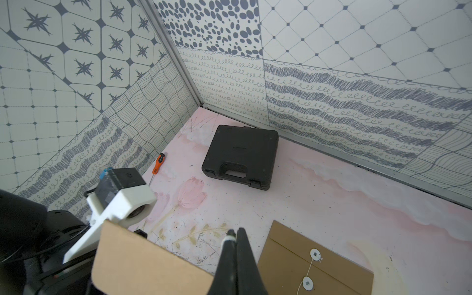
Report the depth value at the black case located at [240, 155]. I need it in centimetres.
Maybe 54.6 centimetres.
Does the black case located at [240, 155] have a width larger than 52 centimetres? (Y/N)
N.
